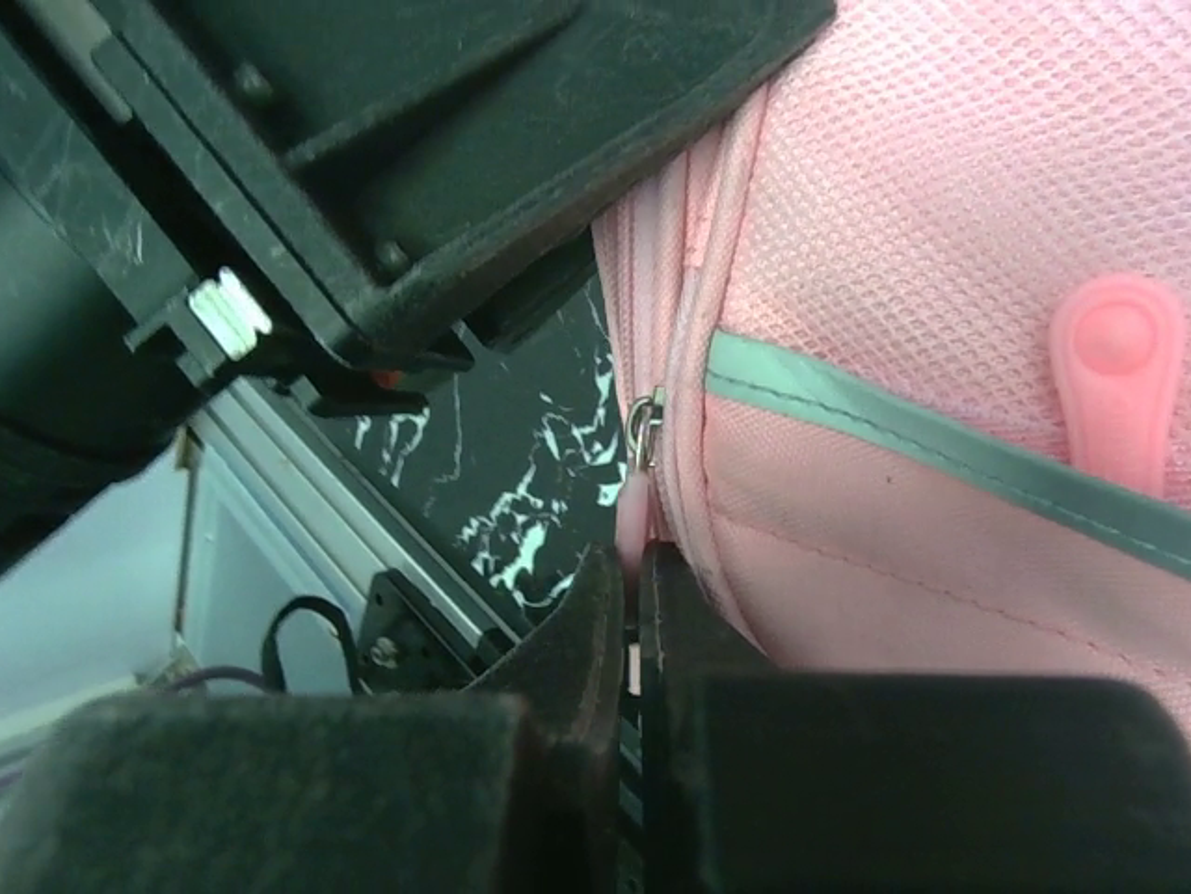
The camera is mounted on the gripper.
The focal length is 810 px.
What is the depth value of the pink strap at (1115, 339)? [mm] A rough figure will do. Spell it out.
one hundred five millimetres
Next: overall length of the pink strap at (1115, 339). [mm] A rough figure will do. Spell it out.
twenty-six millimetres
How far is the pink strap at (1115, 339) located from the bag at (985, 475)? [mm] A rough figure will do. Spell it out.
twenty-five millimetres
